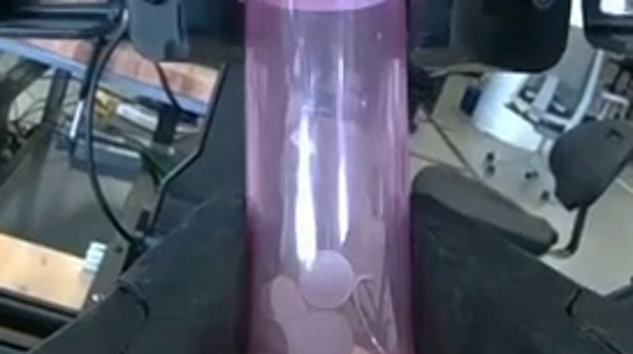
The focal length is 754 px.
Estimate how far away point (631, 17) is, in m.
0.177
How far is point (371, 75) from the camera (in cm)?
10.2
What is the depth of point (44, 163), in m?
2.667
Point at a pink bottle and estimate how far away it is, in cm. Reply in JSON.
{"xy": [325, 165], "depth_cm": 9.8}
